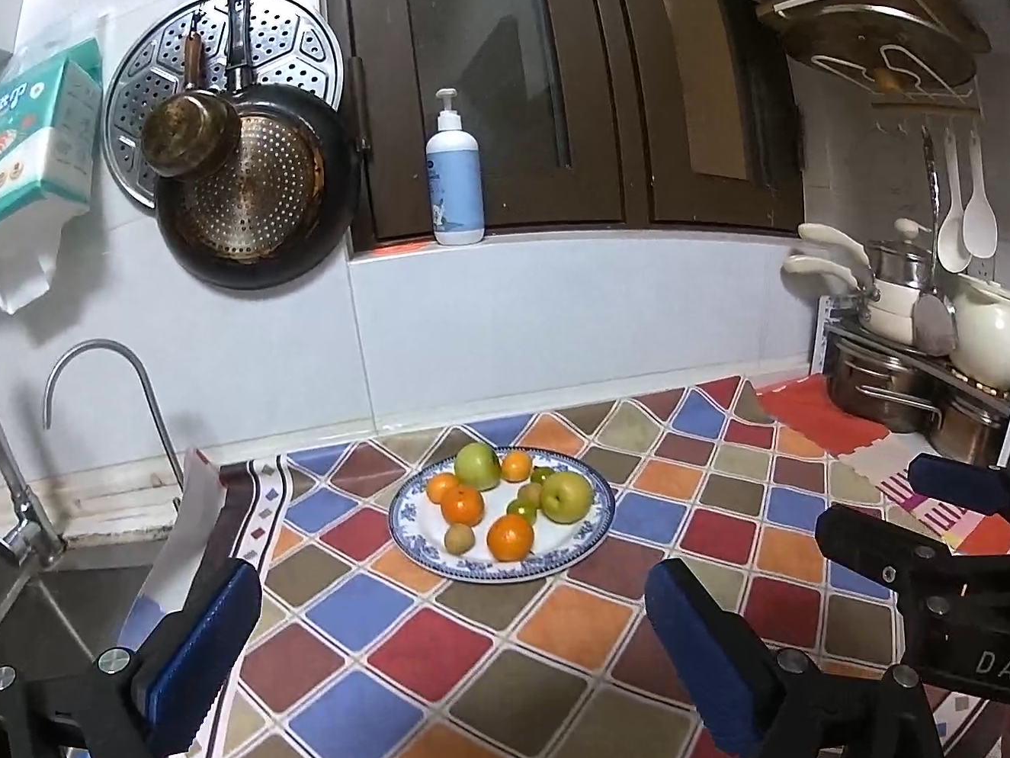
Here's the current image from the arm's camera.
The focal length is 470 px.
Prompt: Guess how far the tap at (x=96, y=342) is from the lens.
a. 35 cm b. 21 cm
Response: a

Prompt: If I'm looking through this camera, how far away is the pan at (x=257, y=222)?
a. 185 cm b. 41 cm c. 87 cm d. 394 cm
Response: b

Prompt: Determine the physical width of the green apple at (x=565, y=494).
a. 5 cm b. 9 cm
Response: a

